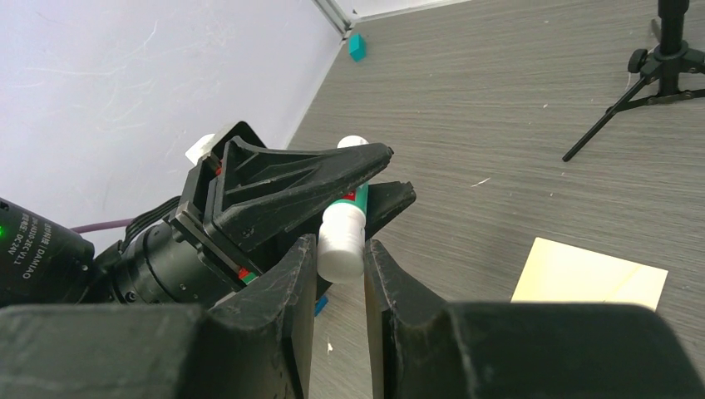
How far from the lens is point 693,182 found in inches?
12.74

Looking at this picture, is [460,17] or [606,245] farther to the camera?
[460,17]

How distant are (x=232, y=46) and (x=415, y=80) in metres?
0.364

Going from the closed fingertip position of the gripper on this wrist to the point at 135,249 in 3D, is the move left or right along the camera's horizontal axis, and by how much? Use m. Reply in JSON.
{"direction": "left", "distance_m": 0.110}

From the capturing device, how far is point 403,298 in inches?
3.30

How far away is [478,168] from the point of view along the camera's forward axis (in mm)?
462

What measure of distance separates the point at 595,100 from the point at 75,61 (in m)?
0.717

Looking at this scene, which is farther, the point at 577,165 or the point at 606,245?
the point at 577,165

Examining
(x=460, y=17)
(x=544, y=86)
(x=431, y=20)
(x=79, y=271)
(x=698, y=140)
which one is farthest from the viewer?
(x=431, y=20)

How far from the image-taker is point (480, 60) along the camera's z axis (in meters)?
0.540

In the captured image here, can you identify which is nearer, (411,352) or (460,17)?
(411,352)

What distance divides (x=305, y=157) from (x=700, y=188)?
36.3 cm

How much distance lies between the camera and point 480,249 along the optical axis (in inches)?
16.36

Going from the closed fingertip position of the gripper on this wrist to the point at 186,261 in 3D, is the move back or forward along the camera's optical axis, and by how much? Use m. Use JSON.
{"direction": "forward", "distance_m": 0.033}

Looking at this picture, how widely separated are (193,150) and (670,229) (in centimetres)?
41.1

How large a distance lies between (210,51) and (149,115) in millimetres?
165

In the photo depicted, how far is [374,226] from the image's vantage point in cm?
17.2

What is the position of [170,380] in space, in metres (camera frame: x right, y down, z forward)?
(-0.017, 0.017, 0.033)

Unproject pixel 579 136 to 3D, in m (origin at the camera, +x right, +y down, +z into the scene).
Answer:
(0.261, -0.076, 0.402)

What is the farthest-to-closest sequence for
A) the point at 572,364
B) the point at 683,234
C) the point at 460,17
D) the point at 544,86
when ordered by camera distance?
the point at 460,17
the point at 544,86
the point at 683,234
the point at 572,364

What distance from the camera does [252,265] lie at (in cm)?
16.4

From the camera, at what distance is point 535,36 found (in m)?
0.497

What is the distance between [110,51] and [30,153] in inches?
7.66

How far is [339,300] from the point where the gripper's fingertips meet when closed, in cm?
37.2

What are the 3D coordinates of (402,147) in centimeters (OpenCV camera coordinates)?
(8.5, -8.7, 55.7)

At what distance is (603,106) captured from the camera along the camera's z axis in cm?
40.1

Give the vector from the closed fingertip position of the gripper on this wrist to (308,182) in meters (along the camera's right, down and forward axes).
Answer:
(-0.015, -0.028, 0.017)
